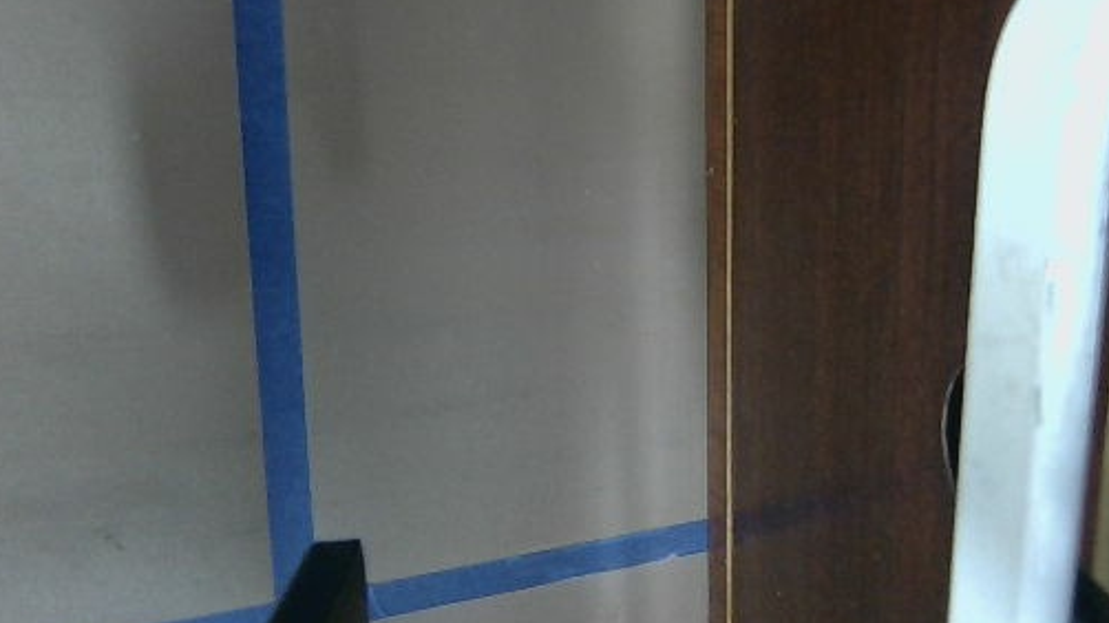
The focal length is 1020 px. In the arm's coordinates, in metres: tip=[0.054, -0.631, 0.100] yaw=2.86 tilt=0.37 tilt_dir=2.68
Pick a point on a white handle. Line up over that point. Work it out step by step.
White handle: pixel (1079, 29)
Where the gripper would land: (494, 353)
Offset right in the picture ≈ 0.035 m
Offset up in the picture ≈ 0.081 m
Picture right, in the arm's axes = (cos(yaw), sin(yaw)) = (cos(2.86), sin(2.86)) = (-0.961, 0.278)
Picture up, in the arm's axes = (-sin(yaw), cos(yaw)) = (-0.278, -0.961)
Move = offset right * picture right + offset up * picture up = 0.035 * (-0.961, 0.278) + 0.081 * (-0.278, -0.961) = (-0.056, -0.068) m
Goal = tip + move = (0.054, -0.631) + (-0.056, -0.068) = (-0.002, -0.699) m
Distance to move = sqrt((-0.056)^2 + (-0.068)^2) = 0.088 m
Already lined up (within 0.02 m)? 0.088 >= 0.02, so no
